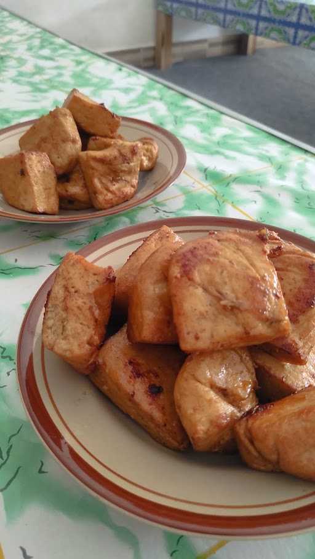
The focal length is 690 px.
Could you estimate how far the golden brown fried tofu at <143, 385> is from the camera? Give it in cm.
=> 30.7
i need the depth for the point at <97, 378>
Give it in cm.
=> 31.8
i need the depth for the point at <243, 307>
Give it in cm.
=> 30.2
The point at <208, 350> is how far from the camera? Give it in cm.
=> 30.2
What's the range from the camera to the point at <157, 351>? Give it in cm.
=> 32.0
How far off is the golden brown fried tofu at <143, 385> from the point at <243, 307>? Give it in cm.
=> 5.7
